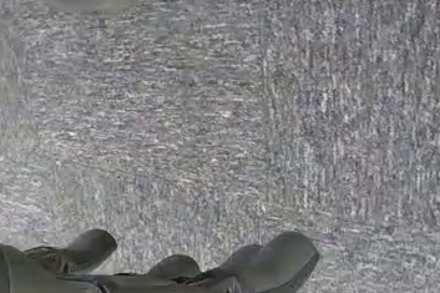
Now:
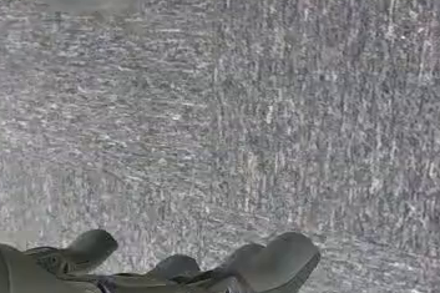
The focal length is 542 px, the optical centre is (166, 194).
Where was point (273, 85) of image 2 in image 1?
[326, 71]
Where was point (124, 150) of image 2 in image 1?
[174, 152]
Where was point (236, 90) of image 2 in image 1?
[287, 80]
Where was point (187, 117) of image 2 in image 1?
[237, 113]
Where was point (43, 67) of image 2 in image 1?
[89, 76]
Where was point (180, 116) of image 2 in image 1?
[230, 113]
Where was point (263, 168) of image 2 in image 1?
[321, 160]
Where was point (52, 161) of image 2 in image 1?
[103, 169]
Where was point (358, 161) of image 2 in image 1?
[424, 144]
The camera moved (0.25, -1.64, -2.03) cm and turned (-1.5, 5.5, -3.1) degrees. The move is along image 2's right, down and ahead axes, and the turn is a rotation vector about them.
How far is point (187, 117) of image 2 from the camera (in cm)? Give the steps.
Same point in image 1: (237, 113)
Lens distortion: small
With the camera's turn undone = (237, 113) rotated by (1.5, -5.5, 3.1) degrees = (189, 102)
Shift in y = 102 - 117 = -15 px
Pixels from centre = 102 - 194 = -92 px
Depth = (focal length * move down - pixels from centre * move ahead) / shift = (542 * (-1.64) - (-92) * (-2.03)) / (-15) = (-888.88 - 186.76) / (-15) = -1075.64 / (-15) = 71.7 cm
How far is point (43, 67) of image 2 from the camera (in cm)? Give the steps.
Same point in image 1: (89, 76)
Lens distortion: small
With the camera's turn undone = (89, 76) rotated by (1.5, -5.5, 3.1) degrees = (41, 53)
Shift in y = 53 - 67 = -14 px
Pixels from centre = 53 - 194 = -141 px
Depth = (focal length * move down - pixels from centre * move ahead) / shift = (542 * (-1.64) - (-141) * (-2.03)) / (-14) = (-888.88 - 286.23) / (-14) = -1175.11 / (-14) = 83.9 cm
